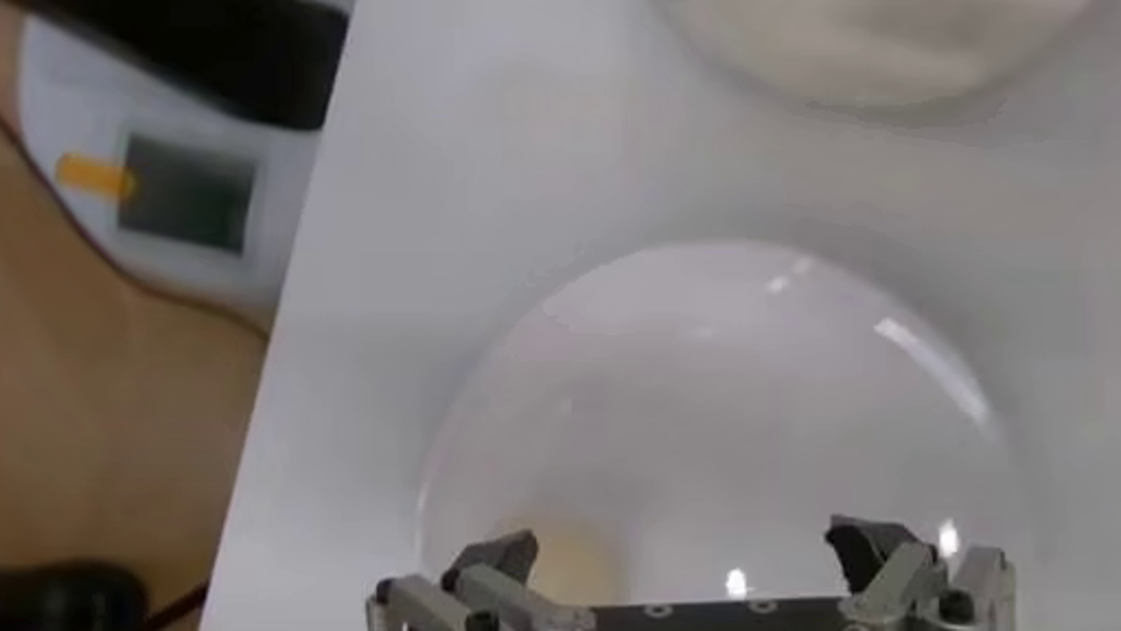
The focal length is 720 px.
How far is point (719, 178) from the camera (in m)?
0.407
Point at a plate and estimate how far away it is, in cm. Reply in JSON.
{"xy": [708, 371], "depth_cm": 39.0}
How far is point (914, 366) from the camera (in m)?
0.396
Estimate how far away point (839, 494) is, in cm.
39.4
